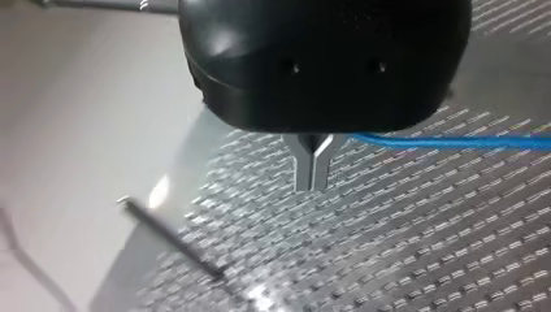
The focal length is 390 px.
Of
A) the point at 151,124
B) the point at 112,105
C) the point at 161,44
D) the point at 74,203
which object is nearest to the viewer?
the point at 74,203

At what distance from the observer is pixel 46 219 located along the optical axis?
47.2 cm

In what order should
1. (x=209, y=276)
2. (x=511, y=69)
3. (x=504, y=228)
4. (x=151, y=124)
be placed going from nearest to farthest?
(x=504, y=228) → (x=209, y=276) → (x=511, y=69) → (x=151, y=124)

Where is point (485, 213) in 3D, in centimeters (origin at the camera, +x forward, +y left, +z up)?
(36.0, -18.6, -4.1)

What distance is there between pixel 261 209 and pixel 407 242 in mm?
147

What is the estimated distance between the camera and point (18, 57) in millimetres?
676

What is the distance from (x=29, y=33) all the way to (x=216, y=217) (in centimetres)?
56.8

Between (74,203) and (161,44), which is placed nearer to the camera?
(74,203)

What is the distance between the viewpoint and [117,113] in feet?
1.805

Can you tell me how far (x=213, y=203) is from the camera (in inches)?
16.93

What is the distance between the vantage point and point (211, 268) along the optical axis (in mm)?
390

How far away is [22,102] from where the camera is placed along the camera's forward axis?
1.990 ft

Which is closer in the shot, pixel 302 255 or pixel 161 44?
pixel 302 255

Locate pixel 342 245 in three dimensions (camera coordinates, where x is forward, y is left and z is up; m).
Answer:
(0.373, -0.059, -0.073)

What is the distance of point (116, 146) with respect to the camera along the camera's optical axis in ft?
1.679

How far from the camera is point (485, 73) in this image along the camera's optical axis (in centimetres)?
44.4

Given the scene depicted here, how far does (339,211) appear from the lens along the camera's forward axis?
15.43 inches

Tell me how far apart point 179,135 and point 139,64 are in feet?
0.589

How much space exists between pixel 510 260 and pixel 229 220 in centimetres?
26.1

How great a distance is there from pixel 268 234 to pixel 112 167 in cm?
23.0

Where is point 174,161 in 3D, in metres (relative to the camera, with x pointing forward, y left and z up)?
(0.475, 0.126, 0.008)

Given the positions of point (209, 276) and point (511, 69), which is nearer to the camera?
point (209, 276)

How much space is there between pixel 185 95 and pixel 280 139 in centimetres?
16.9
